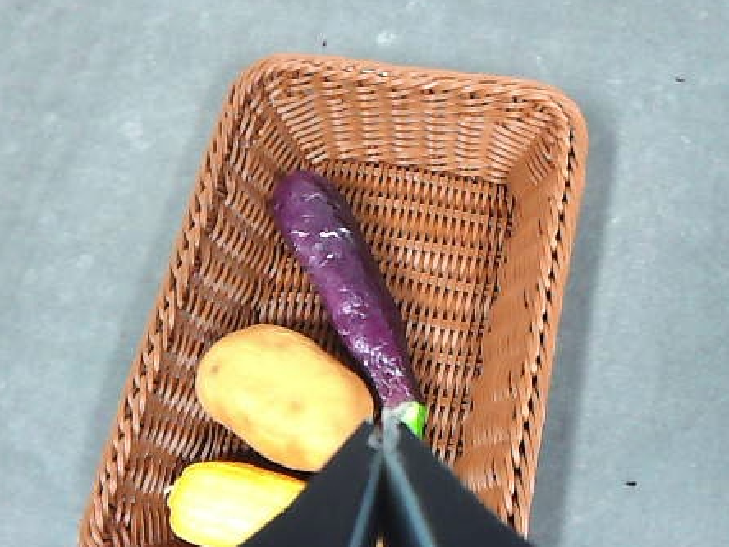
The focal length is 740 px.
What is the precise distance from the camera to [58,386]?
43.0cm

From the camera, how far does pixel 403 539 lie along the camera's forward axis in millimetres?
100

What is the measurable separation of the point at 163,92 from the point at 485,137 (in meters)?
0.219

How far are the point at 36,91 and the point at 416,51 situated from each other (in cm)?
25.3

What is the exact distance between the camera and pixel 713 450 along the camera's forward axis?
370mm

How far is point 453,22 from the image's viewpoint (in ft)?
1.594

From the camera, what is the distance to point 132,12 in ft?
1.711

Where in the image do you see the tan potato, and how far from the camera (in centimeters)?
(281, 395), 33.7 centimeters

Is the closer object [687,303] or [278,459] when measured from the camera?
[278,459]

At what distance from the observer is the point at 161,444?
36.2cm

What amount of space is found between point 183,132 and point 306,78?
0.111 m

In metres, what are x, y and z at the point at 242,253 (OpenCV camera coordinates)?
(-0.066, -0.011, 0.406)

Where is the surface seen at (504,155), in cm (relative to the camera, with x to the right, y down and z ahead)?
(7.9, -6.6, 41.4)

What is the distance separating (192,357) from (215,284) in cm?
4.0

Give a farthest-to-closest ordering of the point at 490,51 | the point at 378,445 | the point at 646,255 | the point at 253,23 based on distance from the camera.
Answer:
the point at 253,23
the point at 490,51
the point at 646,255
the point at 378,445

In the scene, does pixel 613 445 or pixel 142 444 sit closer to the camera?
pixel 142 444

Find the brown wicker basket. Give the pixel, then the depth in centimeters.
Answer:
[432,255], 42.3 centimeters

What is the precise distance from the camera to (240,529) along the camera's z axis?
1.100 feet

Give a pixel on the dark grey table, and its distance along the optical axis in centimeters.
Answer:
(2,148), 49.4 centimeters

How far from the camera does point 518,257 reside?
0.393 metres
